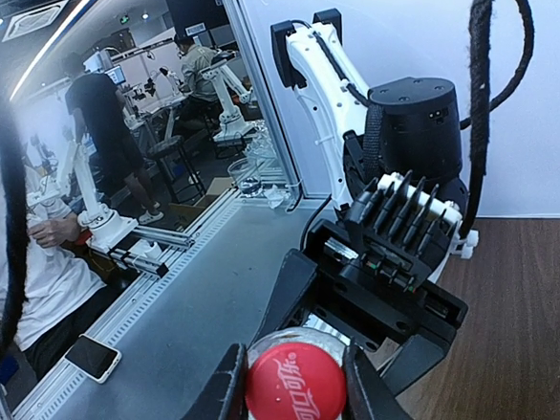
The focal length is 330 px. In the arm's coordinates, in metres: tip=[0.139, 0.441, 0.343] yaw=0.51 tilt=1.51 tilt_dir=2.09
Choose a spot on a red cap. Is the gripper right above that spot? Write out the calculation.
Red cap: at (296, 382)
Going straight down, the gripper lands at: (294, 362)
Gap right in the picture: about 0.003 m
Gap up in the picture: about -0.011 m
Picture right, in the arm's axes = (cos(yaw), sin(yaw)) = (cos(0.51), sin(0.51)) = (0.873, 0.488)
Picture up, in the arm's axes = (-sin(yaw), cos(yaw)) = (-0.488, 0.873)
Move = gap right * picture right + gap up * picture up = 0.003 * (0.873, 0.488) + (-0.011) * (-0.488, 0.873) = (0.008, -0.008) m
Target = tip + move = (0.139, 0.441) + (0.008, -0.008) = (0.147, 0.433) m
Length of the move = sqrt(0.008^2 + (-0.008)^2) = 0.011 m
Lined up (within 0.02 m)? 0.011 < 0.02, so yes
